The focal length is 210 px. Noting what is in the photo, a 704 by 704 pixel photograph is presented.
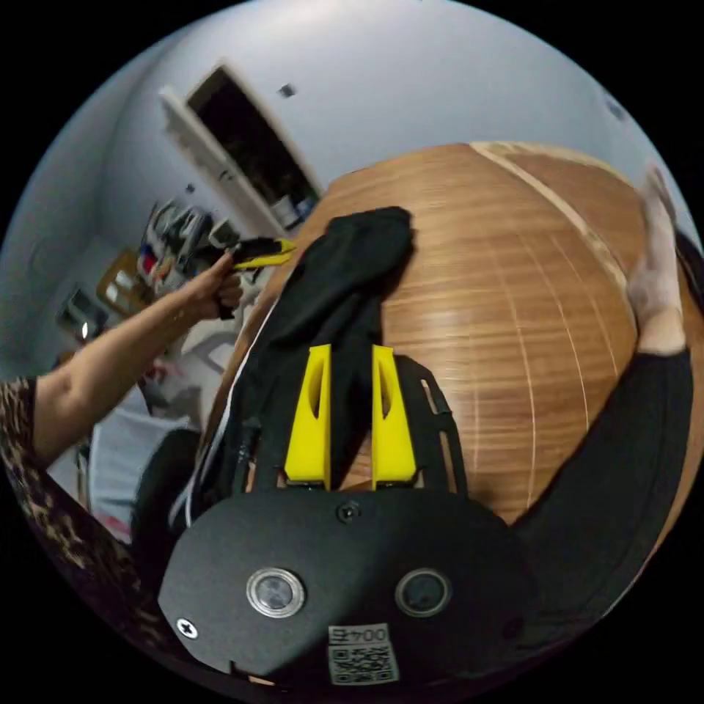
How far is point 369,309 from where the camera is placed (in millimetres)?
346

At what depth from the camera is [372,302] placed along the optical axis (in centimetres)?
35.7
